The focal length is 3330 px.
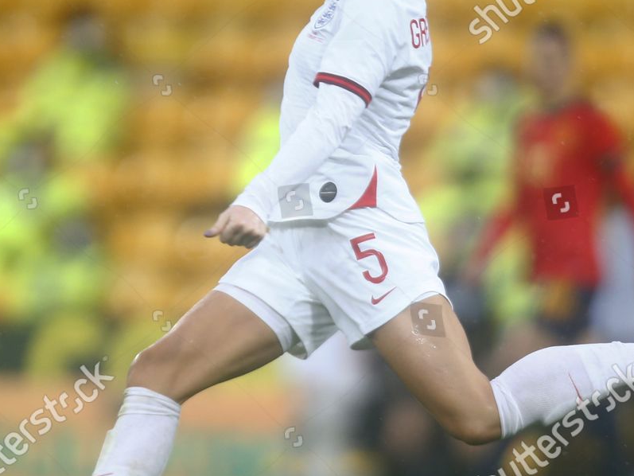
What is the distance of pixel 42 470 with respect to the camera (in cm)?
1555

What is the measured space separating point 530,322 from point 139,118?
18.9 feet

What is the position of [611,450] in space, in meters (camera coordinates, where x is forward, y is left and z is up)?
(14.00, -1.24, -0.89)

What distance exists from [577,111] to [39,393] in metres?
3.19

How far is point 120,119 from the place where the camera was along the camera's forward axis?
1899cm

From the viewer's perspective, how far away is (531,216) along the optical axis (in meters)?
14.3

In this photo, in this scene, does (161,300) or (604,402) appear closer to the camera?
(604,402)

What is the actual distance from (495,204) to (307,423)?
175 cm

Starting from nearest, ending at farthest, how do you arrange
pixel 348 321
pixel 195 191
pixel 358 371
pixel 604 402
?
pixel 348 321, pixel 604 402, pixel 358 371, pixel 195 191

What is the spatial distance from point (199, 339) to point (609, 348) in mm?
1174

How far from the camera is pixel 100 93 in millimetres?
18843

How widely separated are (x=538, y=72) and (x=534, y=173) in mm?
508

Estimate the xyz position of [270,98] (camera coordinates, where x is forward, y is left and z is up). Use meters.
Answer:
(19.22, 0.27, 0.81)

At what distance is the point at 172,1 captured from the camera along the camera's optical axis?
21384 millimetres

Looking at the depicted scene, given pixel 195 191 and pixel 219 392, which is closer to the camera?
pixel 219 392

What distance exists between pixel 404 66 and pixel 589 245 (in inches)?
218

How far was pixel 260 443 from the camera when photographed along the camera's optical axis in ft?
51.6

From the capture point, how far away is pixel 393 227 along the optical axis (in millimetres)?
8494

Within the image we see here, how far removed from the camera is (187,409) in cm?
1548

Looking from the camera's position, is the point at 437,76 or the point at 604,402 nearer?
the point at 604,402

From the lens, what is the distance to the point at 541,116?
14.1 meters

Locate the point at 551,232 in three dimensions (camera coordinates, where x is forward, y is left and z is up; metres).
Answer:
(14.04, -0.99, 0.03)

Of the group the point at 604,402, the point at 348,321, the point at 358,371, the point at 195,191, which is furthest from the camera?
the point at 195,191
